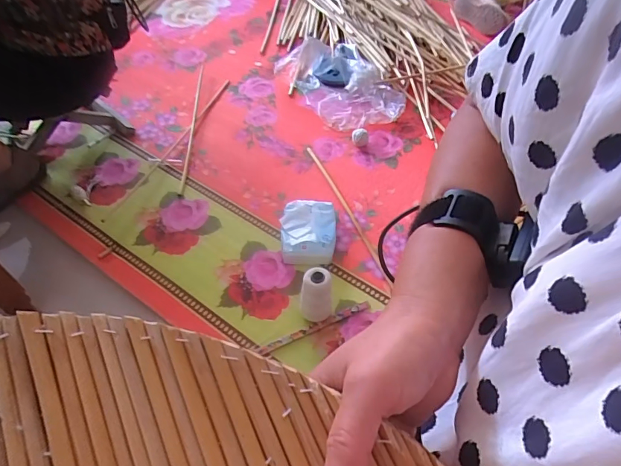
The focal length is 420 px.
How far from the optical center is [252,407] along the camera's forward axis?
20.9 cm

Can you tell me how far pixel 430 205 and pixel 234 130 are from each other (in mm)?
884

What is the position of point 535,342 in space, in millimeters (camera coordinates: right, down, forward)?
(105, 51, 198)

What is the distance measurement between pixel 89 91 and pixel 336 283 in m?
0.648

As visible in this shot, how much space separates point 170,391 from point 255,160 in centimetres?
86.8

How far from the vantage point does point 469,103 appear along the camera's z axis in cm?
35.2

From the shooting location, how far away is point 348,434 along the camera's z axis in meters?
0.193

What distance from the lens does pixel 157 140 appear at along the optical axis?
1.082 meters

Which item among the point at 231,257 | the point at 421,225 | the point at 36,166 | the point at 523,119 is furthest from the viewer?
the point at 36,166

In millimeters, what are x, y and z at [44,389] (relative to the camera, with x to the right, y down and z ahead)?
(-123, 73, 197)

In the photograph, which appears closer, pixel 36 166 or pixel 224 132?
pixel 36 166

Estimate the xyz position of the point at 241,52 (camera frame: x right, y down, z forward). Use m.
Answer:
(-0.218, -0.572, 1.345)

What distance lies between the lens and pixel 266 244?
0.887m

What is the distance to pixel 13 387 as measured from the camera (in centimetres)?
19.5

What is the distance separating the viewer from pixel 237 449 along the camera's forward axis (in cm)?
19.9

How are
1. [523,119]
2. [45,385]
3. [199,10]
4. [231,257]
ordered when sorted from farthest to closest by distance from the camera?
[199,10] → [231,257] → [523,119] → [45,385]

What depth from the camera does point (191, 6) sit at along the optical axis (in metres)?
1.468

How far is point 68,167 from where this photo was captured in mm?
1007

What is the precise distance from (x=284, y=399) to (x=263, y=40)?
4.423 ft

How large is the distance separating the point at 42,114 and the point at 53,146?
0.648 feet

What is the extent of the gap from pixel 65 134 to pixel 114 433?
1102 millimetres

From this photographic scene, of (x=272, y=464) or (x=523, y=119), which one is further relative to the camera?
(x=523, y=119)

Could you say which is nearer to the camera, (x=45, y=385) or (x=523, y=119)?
(x=45, y=385)
